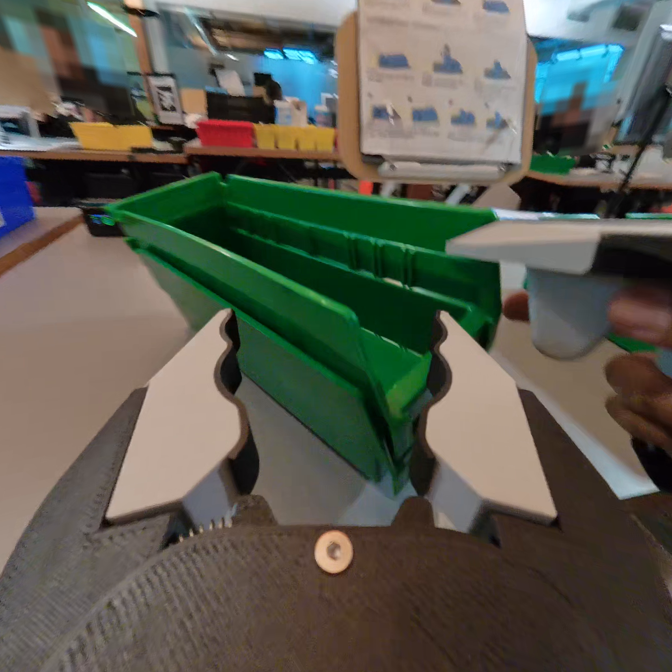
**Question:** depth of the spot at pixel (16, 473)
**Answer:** 20.2 cm

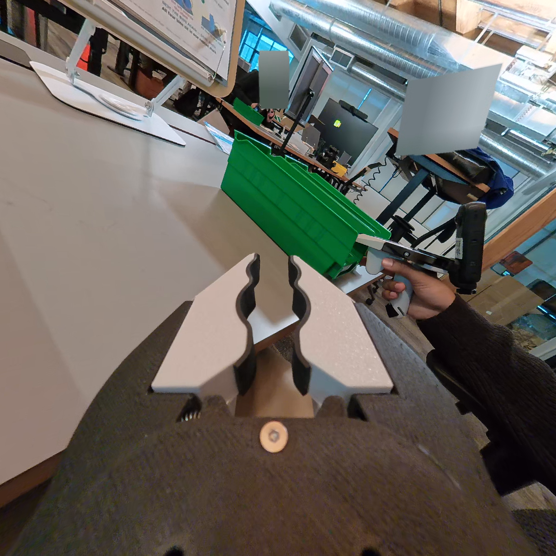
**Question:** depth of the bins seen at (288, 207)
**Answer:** 37.2 cm

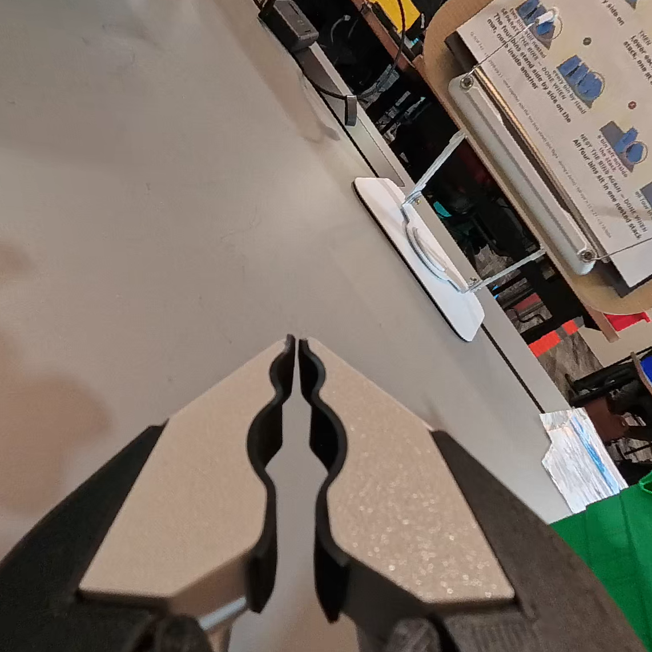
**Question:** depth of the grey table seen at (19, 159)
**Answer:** 20.3 cm

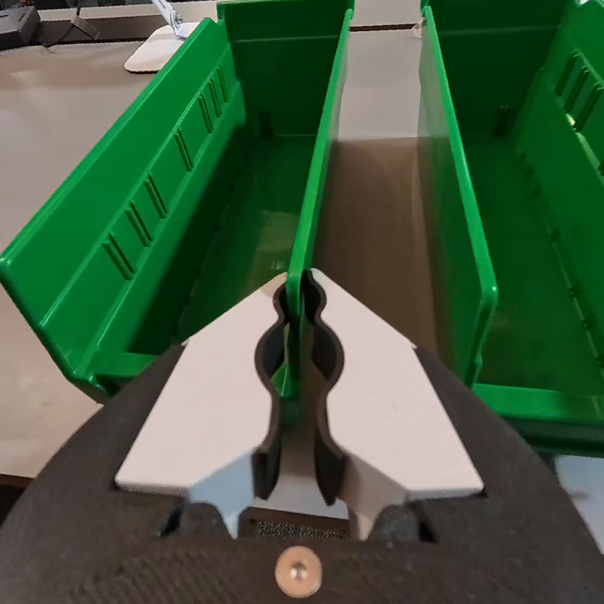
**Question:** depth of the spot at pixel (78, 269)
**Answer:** 15.7 cm

